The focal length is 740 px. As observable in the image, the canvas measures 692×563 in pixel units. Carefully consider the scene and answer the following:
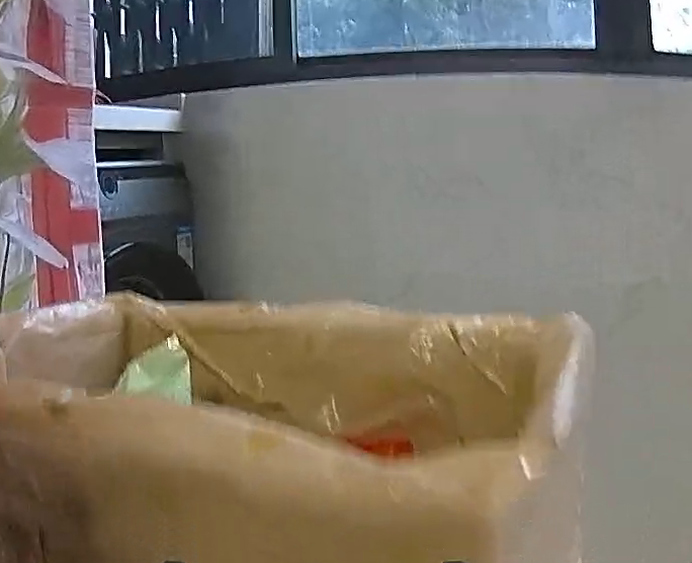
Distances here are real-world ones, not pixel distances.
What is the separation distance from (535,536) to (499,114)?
1.307 meters

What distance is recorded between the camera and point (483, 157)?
1440mm

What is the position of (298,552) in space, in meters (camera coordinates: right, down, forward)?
(-0.013, 0.075, 0.201)

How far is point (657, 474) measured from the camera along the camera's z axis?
4.614 ft

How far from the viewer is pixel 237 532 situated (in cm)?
21.0

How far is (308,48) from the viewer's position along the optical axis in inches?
66.06

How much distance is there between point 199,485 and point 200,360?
0.240m

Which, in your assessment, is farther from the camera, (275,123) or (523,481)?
(275,123)

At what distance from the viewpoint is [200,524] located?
21.5 cm

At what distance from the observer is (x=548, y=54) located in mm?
1491

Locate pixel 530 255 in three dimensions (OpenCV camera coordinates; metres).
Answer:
(0.353, -0.054, 1.433)

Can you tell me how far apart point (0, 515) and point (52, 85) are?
2.279 feet

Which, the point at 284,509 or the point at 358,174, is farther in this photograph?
the point at 358,174

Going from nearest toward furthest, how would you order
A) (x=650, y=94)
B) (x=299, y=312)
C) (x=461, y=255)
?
(x=299, y=312)
(x=650, y=94)
(x=461, y=255)

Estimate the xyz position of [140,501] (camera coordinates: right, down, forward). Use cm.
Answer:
(-6.5, 6.8, 22.7)

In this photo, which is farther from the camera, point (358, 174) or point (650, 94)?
point (358, 174)

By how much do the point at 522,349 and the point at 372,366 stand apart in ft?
0.270

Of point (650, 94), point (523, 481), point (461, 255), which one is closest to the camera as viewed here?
point (523, 481)

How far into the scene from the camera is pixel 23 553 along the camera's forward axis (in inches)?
10.39

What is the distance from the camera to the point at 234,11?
5.705ft

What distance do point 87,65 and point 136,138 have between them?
0.598 metres

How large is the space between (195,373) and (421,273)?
108.1cm

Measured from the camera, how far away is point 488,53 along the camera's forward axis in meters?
1.534
